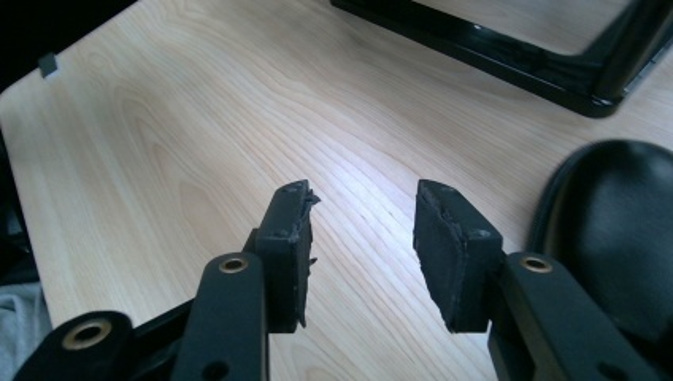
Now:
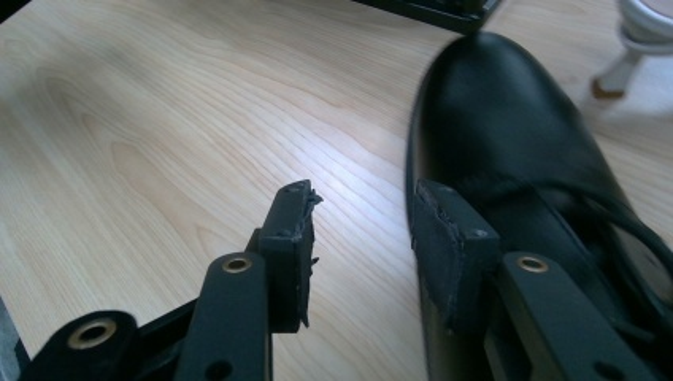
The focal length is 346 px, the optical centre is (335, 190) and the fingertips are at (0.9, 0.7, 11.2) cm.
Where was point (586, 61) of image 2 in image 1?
out of view
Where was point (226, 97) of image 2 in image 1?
[305, 151]
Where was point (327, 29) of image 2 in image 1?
[425, 88]
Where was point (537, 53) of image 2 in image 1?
out of view
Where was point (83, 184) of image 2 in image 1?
[148, 225]
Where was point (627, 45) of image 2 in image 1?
out of view
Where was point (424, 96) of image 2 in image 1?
[562, 198]
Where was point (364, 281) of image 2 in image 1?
out of view
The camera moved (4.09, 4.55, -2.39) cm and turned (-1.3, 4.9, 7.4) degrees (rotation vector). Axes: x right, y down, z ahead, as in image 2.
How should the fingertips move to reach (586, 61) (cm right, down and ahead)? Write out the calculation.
In image 1: out of view, so can't triangulate
Estimated depth: about 22.1 cm
Right of the camera: about 16.2 cm
Down from the camera: about -8.3 cm
Offset = (right, down, depth) - fingertips = (16.2, -8.3, 22.1) - (0.9, 0.7, 11.2) = (15.3, -9.0, 10.9) cm
Would the fingertips close on that exact spot? no
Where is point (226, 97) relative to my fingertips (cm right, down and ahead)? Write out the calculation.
In image 1: (305, 151)
Lens distortion: small
Without the rotation = (305, 151) rotated by (1.3, -4.9, -7.4) degrees = (269, 149)
Shift in y = 149 - 97 = 52 px
Pixels from centre = 149 - 190 = -41 px
Depth = (focal length * move down - pixels from centre * move ahead) / shift = (346 * 4.55 - (-41) * (-2.39)) / 52 = (1574.3 - 97.99) / 52 = 1476.31 / 52 = 28.4 cm
Right of the camera = (x - centre x) * depth / focal length = (226 - 335) * 28.4 / 346 = -8.9 cm
Down from the camera = (y - centre y) * depth / focal length = (97 - 190) * 28.4 / 346 = -7.6 cm
Offset = (right, down, depth) - fingertips = (-8.9, -7.6, 28.4) - (0.9, 0.7, 11.2) = (-9.8, -8.3, 17.2) cm
Would the fingertips close on that exact spot? no
